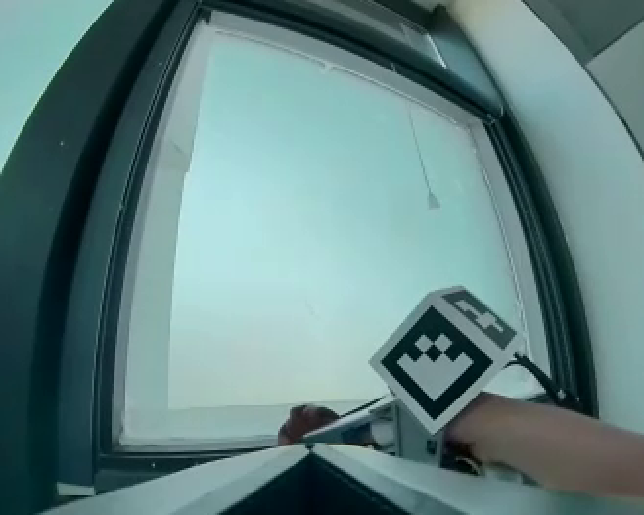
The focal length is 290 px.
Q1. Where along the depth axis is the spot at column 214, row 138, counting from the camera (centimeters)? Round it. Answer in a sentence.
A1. The camera is separated from the spot at column 214, row 138 by 43 centimeters.

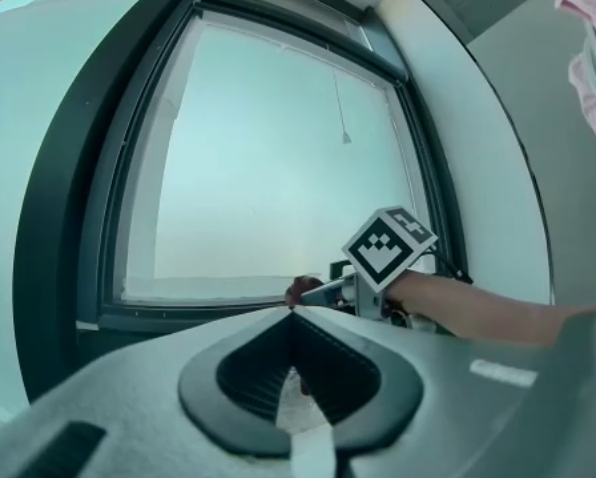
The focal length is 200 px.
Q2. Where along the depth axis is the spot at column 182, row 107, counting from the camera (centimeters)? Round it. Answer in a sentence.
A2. The camera is separated from the spot at column 182, row 107 by 33 centimeters.

